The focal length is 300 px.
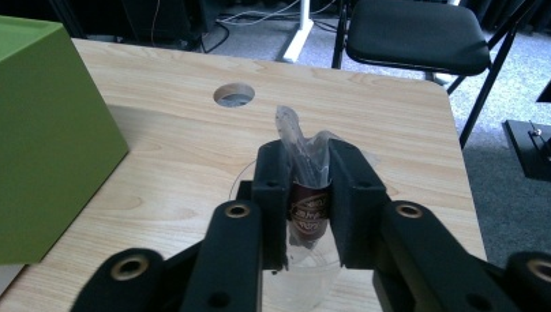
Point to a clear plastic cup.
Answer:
(308, 275)

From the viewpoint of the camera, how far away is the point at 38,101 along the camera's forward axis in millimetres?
196

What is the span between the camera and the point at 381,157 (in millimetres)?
284

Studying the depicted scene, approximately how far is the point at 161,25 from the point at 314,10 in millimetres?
936

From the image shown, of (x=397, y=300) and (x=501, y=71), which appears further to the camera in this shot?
(x=501, y=71)

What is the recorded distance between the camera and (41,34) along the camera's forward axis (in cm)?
19.3

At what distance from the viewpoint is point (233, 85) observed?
37.6 centimetres

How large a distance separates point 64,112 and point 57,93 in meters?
0.015

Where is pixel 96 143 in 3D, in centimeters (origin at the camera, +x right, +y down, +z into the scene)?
(-15.2, -1.0, 25.1)

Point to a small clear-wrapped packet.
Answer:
(302, 158)

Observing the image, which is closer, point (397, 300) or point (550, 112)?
point (397, 300)

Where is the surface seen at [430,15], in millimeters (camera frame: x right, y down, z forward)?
(463, -421, 875)

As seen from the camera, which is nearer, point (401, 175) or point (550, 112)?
point (401, 175)

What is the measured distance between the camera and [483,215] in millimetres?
905

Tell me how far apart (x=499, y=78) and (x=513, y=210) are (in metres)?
0.801

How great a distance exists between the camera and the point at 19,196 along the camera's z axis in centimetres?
19.5

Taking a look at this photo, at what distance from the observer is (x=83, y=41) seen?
0.462 metres

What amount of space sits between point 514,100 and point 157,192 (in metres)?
1.573

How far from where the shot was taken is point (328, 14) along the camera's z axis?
1.859 m
